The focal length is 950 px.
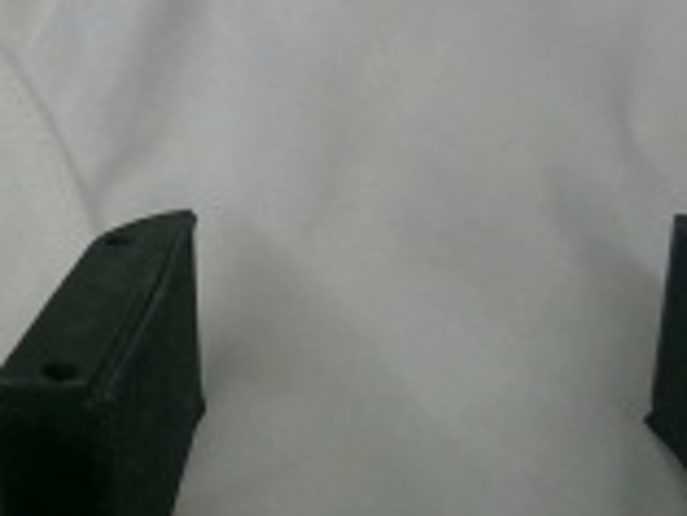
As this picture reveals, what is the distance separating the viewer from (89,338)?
7.3 centimetres

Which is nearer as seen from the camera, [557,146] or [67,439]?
[67,439]

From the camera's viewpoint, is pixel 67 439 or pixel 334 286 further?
pixel 334 286

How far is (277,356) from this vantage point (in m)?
0.119

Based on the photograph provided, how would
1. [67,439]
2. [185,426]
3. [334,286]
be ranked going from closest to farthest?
[67,439] → [185,426] → [334,286]

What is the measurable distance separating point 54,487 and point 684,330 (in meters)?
0.059

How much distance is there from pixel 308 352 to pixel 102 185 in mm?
36

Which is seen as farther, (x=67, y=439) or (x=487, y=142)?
(x=487, y=142)

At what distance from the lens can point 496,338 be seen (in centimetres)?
12.0

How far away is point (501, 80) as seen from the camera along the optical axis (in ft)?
0.445

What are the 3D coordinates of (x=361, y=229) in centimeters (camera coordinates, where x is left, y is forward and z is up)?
(-0.2, 12.6, 0.4)

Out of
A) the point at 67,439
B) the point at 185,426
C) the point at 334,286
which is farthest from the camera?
the point at 334,286

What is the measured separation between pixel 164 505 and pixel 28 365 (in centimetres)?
2.1

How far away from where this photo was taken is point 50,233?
124 millimetres

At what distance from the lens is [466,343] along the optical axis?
12.0 cm

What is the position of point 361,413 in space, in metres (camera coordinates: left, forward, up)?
(-0.002, 0.116, -0.019)

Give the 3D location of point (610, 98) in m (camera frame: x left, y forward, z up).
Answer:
(-0.038, 0.134, 0.023)

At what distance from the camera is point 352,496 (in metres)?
0.112

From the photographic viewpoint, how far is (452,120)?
0.133m

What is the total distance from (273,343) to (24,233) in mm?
36

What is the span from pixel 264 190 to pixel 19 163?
3.4cm

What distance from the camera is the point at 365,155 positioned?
0.428ft

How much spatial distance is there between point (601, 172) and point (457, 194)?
20mm
